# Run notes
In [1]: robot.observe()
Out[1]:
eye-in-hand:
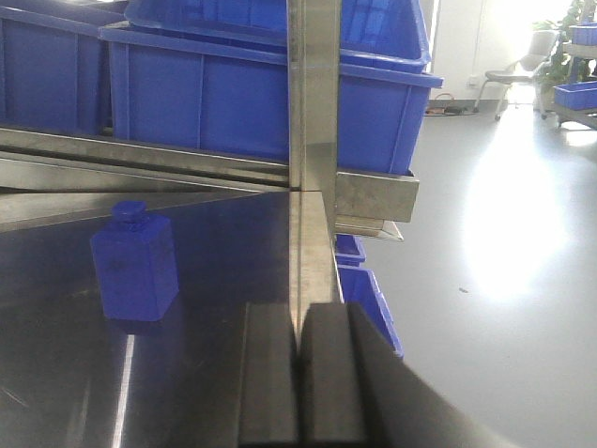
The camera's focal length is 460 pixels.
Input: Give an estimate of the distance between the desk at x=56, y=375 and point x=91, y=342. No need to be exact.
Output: 3 cm.
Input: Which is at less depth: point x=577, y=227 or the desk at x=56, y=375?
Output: The desk at x=56, y=375.
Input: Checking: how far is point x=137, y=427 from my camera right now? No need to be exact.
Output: 27 cm.
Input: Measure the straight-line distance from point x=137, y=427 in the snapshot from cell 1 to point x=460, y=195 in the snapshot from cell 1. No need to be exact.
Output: 272 cm.
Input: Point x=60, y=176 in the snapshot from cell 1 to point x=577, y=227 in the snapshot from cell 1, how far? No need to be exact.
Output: 250 cm.
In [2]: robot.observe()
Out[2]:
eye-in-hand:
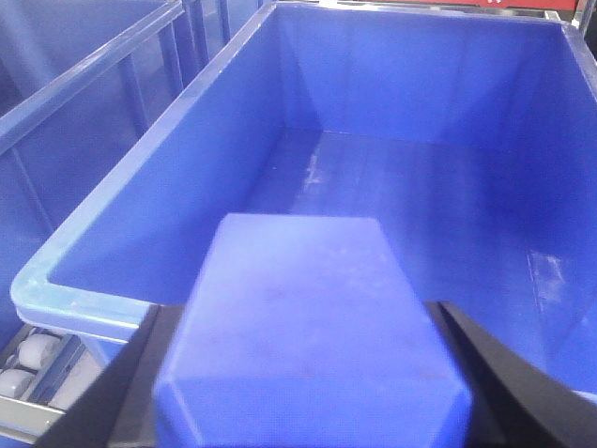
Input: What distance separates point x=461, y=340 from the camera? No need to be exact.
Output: 10 cm.
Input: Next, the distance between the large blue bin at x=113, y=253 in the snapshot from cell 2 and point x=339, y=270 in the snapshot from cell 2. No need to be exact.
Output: 25 cm.
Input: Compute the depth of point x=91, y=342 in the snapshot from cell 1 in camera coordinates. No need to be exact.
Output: 34 cm.
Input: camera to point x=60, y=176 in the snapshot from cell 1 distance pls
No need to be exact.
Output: 63 cm.
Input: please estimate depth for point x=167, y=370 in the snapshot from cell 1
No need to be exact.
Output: 32 cm.
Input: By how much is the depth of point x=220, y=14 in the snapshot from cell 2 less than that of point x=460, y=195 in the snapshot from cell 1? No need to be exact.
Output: 204 cm.
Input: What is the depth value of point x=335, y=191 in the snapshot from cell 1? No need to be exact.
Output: 63 cm.
